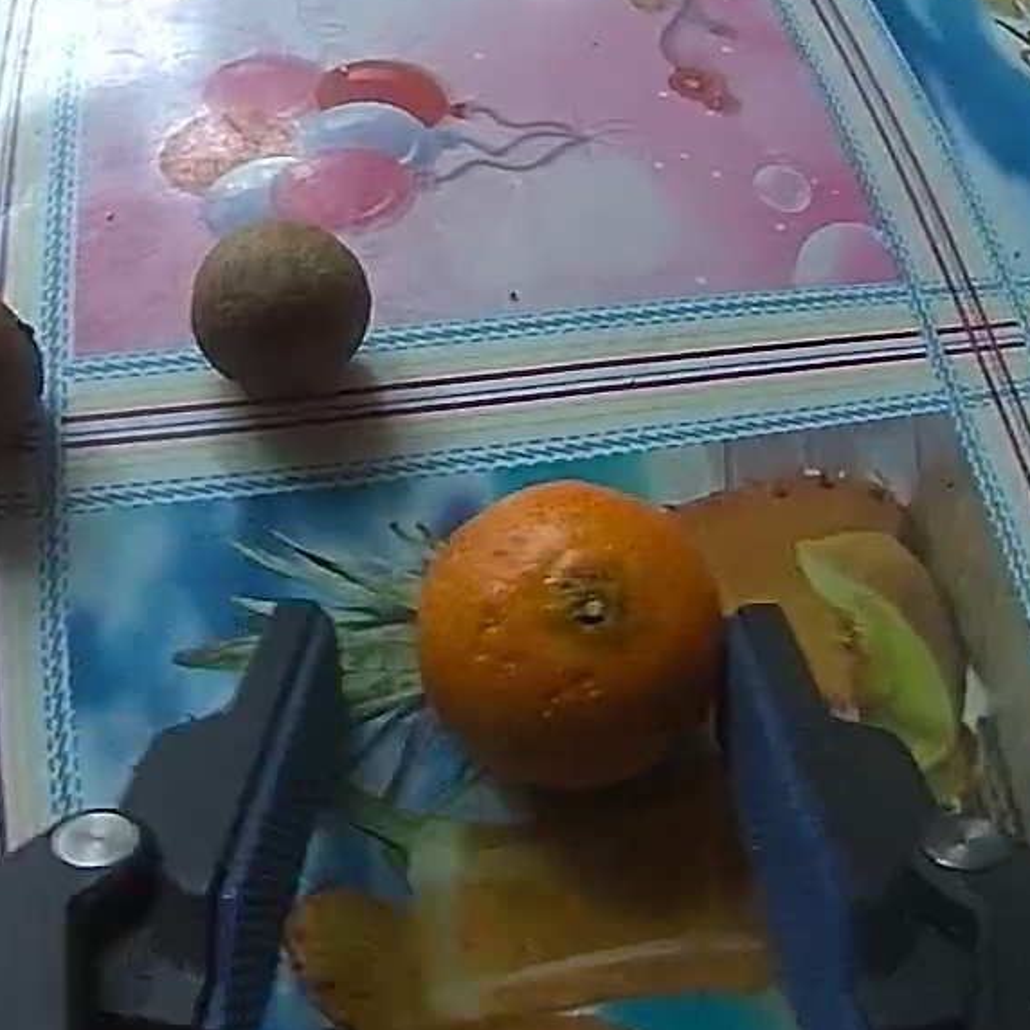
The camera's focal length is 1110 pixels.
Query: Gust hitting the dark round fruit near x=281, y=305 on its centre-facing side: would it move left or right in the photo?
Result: left
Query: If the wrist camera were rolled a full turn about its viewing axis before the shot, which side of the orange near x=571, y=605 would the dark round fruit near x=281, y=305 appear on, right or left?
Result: left
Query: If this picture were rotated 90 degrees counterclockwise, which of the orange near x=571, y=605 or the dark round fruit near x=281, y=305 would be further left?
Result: the dark round fruit
